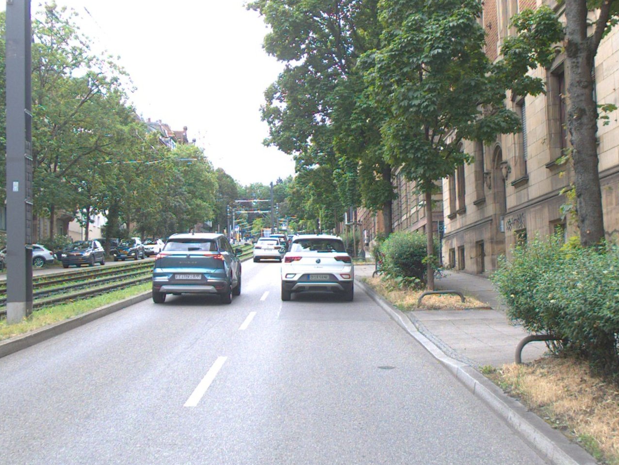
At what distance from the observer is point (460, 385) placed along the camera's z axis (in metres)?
8.19

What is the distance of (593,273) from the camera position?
5.62 metres

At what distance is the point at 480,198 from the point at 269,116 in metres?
7.16

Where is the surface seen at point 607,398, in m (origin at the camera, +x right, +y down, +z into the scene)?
(2.35, 1.25, 6.16)

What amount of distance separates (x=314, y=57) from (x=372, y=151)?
3819 millimetres

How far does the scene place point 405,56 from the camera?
49.4 ft

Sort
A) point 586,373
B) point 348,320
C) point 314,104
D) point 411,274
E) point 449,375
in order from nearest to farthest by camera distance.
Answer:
point 586,373 → point 449,375 → point 348,320 → point 411,274 → point 314,104

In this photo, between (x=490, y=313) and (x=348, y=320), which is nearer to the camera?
(x=490, y=313)

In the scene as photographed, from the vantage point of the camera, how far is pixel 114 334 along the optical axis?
12826mm

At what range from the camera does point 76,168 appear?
2187 inches

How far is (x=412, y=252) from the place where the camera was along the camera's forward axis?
55.3ft

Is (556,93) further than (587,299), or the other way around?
(556,93)

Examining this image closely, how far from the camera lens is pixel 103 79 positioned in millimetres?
47570

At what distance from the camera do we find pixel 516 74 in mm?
16361

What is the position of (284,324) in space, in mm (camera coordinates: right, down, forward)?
(-445, 1558, 14083)

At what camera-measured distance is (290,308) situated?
1724 centimetres

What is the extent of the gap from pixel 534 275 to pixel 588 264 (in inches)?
70.2

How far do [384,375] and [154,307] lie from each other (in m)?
9.48

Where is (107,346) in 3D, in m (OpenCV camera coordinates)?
(-2.88, 1.54, 11.29)

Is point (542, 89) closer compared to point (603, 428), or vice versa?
point (603, 428)

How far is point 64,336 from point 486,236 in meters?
14.4

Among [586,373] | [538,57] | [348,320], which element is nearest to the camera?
[586,373]

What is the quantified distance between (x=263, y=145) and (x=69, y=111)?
26192 millimetres
